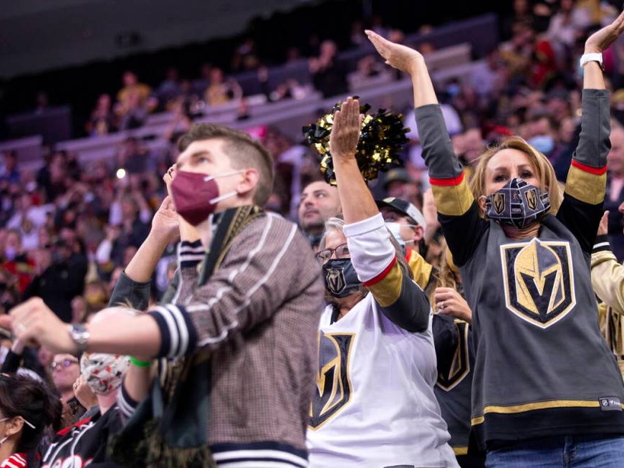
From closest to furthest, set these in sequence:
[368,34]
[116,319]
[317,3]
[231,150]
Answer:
[116,319] → [231,150] → [368,34] → [317,3]

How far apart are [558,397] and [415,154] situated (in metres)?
6.40

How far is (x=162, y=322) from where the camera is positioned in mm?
2022

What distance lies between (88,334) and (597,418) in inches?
63.9

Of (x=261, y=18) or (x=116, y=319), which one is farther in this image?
(x=261, y=18)

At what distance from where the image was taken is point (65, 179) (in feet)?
42.2

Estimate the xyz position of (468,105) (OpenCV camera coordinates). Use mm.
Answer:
(1762, -1440, 9705)

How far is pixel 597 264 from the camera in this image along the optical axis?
345cm

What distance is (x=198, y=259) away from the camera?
7.75ft

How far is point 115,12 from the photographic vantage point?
56.1 feet

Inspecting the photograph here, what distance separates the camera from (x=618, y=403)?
9.00 ft

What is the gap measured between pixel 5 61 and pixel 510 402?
17.5m

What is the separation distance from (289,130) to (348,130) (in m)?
9.91

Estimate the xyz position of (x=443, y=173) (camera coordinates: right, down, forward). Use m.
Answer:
(0.45, -0.21, 2.95)

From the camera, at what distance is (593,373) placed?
276cm

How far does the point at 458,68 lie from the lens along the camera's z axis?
1132 cm

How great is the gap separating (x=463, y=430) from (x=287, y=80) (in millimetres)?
10586

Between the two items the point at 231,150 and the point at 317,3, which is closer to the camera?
the point at 231,150

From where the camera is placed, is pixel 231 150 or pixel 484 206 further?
pixel 484 206

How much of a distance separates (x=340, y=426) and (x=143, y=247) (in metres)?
1.00

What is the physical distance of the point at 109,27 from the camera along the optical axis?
692 inches

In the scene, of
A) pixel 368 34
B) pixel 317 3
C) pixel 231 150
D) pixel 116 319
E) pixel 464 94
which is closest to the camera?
pixel 116 319

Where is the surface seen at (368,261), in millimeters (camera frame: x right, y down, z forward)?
(187, 90, 2849)
